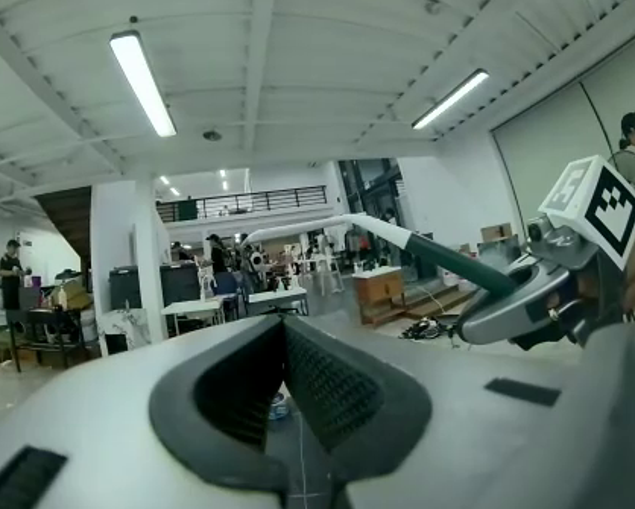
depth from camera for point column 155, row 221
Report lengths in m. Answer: approximately 2.756 m
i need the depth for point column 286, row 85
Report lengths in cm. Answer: approximately 191.9 cm
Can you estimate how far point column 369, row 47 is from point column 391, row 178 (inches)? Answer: approximately 173.4 in
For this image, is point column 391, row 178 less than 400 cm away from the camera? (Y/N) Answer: N
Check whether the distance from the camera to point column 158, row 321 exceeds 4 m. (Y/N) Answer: N
